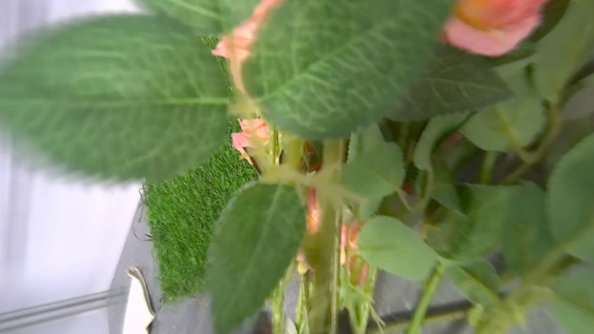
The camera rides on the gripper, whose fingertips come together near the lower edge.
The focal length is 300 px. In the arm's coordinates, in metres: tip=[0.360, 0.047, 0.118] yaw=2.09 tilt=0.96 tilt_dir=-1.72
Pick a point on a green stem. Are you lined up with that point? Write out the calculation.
Green stem: pixel (317, 270)
Going straight down, the gripper lands at: (446, 271)
Error right in the image: about 0.000 m
Error up in the image: about 0.016 m
Image right, in the arm's axes = (cos(yaw), sin(yaw)) = (cos(2.09), sin(2.09)) = (-0.496, 0.868)
Image up, in the arm's axes = (-sin(yaw), cos(yaw)) = (-0.868, -0.496)
Move = error right * image right + error up * image up = 0.000 * (-0.496, 0.868) + 0.016 * (-0.868, -0.496) = (-0.014, -0.008) m
Goal = tip + move = (0.360, 0.047) + (-0.014, -0.008) = (0.346, 0.039) m
Length of the move = sqrt((-0.014)^2 + (-0.008)^2) = 0.016 m
Lined up (within 0.02 m)? 0.016 < 0.02, so yes
